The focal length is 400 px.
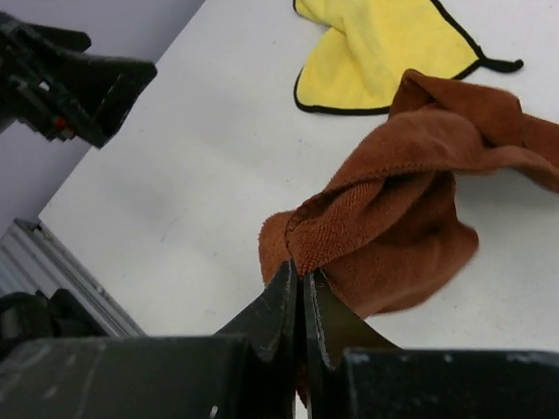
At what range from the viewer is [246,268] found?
1.744ft

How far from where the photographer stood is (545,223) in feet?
1.351

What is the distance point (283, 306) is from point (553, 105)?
1.642ft

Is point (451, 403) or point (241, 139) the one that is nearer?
point (451, 403)

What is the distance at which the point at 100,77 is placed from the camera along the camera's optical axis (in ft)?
0.958

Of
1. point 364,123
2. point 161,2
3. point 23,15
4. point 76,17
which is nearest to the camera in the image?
point 364,123

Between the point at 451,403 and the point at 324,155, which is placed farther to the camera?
the point at 324,155

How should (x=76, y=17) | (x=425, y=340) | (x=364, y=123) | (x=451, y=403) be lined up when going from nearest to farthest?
(x=451, y=403) → (x=425, y=340) → (x=364, y=123) → (x=76, y=17)

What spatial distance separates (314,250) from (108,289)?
1.813 ft

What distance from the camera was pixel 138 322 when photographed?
568 mm

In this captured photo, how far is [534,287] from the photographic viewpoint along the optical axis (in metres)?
0.396

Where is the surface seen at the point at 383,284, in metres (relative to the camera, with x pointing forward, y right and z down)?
(0.185, 0.050, 0.036)

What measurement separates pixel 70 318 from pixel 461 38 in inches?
26.19

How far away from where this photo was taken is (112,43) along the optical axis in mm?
717

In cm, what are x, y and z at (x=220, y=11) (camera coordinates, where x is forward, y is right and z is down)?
(72.7, -10.5, -35.5)

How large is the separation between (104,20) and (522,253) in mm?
720

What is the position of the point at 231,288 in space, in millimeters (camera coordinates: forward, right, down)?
(531, -63, 106)

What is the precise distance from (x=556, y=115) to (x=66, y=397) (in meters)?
0.551

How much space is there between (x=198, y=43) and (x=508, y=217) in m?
0.579

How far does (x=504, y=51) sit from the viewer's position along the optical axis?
0.495 metres

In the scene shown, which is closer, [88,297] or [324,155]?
[324,155]

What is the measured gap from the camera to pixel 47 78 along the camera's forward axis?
0.850ft

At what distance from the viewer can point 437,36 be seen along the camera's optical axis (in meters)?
0.537
